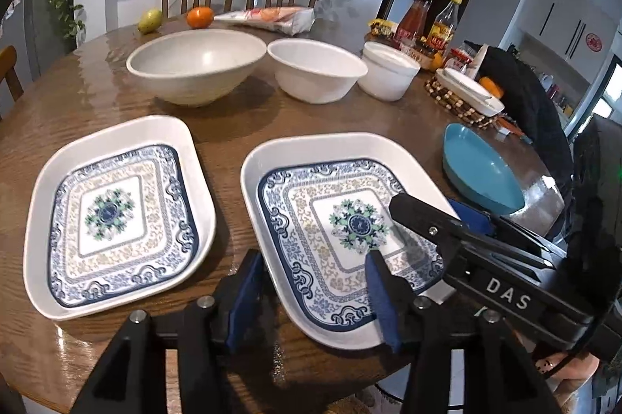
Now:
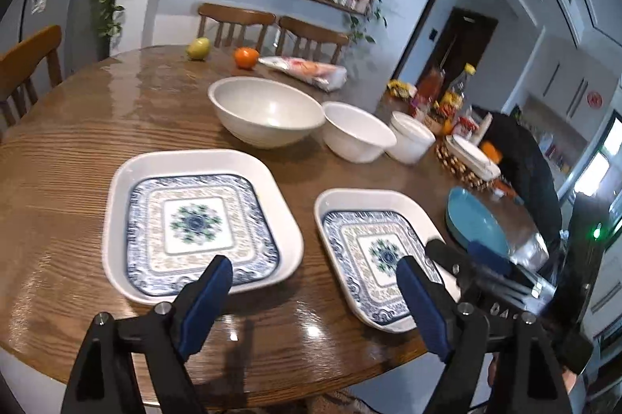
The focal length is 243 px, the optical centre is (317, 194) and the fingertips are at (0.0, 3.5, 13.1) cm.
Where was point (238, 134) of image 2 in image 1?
[162, 95]
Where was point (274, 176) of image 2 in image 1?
[193, 136]
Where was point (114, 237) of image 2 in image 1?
[35, 246]
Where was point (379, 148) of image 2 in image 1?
[347, 83]
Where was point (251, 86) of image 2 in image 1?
[181, 40]
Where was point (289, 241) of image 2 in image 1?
[203, 220]
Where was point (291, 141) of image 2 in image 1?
[229, 89]
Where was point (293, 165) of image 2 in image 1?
[240, 117]
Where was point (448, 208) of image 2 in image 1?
[444, 150]
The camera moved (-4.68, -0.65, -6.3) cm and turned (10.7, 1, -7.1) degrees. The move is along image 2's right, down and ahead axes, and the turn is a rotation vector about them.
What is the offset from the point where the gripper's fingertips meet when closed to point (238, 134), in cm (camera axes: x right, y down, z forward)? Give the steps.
Same point in image 1: (162, 95)
Lens distortion: too large to triangulate
Estimated depth ≈ 23.7 cm
Right of the camera ≈ -8.1 cm
Down from the camera ≈ -6.2 cm
From the fingertips = (right, down, depth) - fingertips = (-8.1, -6.2, 23.7) - (0.0, 3.5, 13.1) = (-8.1, -9.7, 10.6) cm
Is that point where the fingertips would close? no
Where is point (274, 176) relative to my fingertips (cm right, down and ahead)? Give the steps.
Same point in image 1: (193, 136)
Lens distortion: too large to triangulate
Estimated depth ≈ 25.6 cm
Right of the camera = (x - centre x) × depth / focal length = (274 - 317) × 25.6 / 243 = -4.5 cm
Down from the camera = (y - centre y) × depth / focal length = (176 - 194) × 25.6 / 243 = -1.9 cm
From the fingertips = (right, down, depth) - fingertips = (-4.5, -1.9, 25.6) - (0.0, 3.5, 13.1) = (-4.5, -5.4, 12.5) cm
Is that point where the fingertips would close? no
